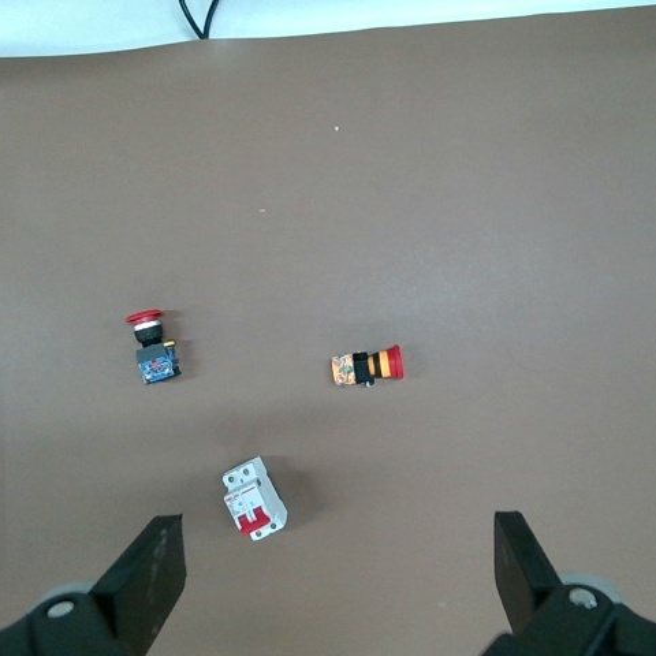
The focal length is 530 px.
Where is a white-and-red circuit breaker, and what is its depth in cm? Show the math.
Pixel: (253, 499)
Endpoints: (236, 466), (269, 535)
Span in pixels = sqrt((269 - 236)^2 + (535 - 466)^2) = 76 px
Actual span: about 8.0 cm
Distance from the camera = focal length * actual span / span in pixels = 530 * 8.0 / 76 = 55.8 cm
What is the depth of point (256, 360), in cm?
60.3
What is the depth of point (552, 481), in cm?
60.6
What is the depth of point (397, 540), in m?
0.601
